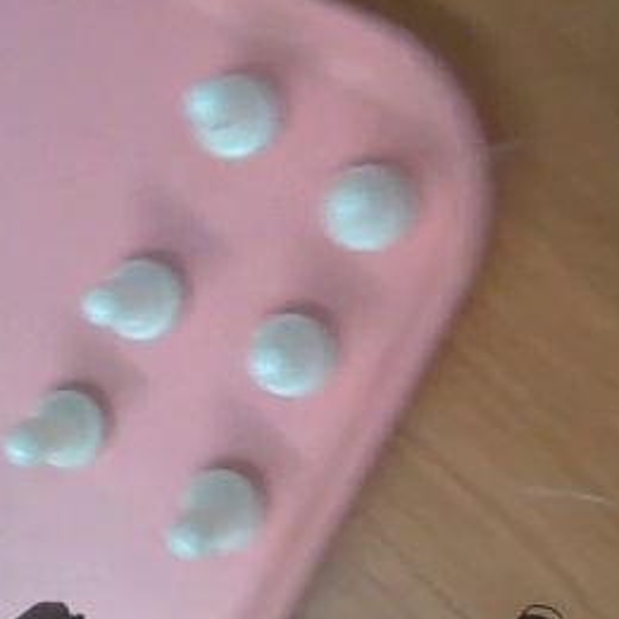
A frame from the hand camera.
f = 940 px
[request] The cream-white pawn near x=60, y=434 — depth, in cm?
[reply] 18.3 cm
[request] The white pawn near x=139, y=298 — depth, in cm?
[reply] 17.9 cm
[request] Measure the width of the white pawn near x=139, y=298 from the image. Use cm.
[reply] 1.6 cm
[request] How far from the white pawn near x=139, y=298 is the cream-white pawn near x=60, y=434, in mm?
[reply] 31 mm
